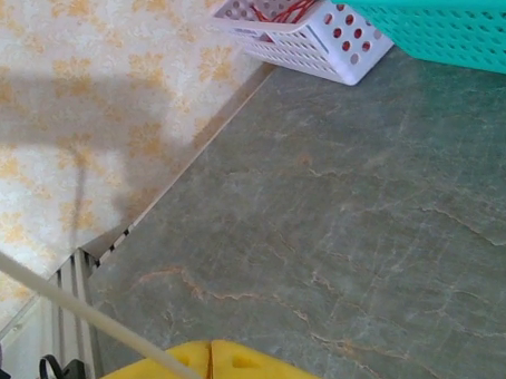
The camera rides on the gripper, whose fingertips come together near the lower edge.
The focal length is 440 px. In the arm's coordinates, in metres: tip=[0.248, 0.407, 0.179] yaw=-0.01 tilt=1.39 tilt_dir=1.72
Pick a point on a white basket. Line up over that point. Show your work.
White basket: pixel (334, 46)
Where the gripper would land: below the image
Error right in the image ≈ 0.046 m
Error up in the image ≈ 0.318 m
Image right, in the arm's axes = (cos(yaw), sin(yaw)) = (cos(-0.01), sin(-0.01)) = (1.000, -0.010)
Image up, in the arm's axes = (-sin(yaw), cos(yaw)) = (0.010, 1.000)
Move = error right × image right + error up × image up = 0.046 × (1.000, -0.010) + 0.318 × (0.010, 1.000) = (0.049, 0.318) m
New position = tip + move = (0.248, 0.407) + (0.049, 0.318) = (0.297, 0.725) m
Distance to move = √(0.049² + 0.318²) = 0.322 m
Lined up before the move (within 0.02 m)? 0.322 ≥ 0.02, so no
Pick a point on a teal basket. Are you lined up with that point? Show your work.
Teal basket: pixel (497, 19)
Where the gripper would land: below the image
Error right in the image ≈ 0.120 m
Error up in the image ≈ 0.179 m
Image right, in the arm's axes = (cos(yaw), sin(yaw)) = (cos(-0.01), sin(-0.01)) = (1.000, -0.010)
Image up, in the arm's axes = (-sin(yaw), cos(yaw)) = (0.010, 1.000)
Move = error right × image right + error up × image up = 0.120 × (1.000, -0.010) + 0.179 × (0.010, 1.000) = (0.122, 0.178) m
New position = tip + move = (0.248, 0.407) + (0.122, 0.178) = (0.370, 0.585) m
Distance to move = √(0.122² + 0.178²) = 0.216 m
Lined up (within 0.02 m)? 0.216 ≥ 0.02, so no
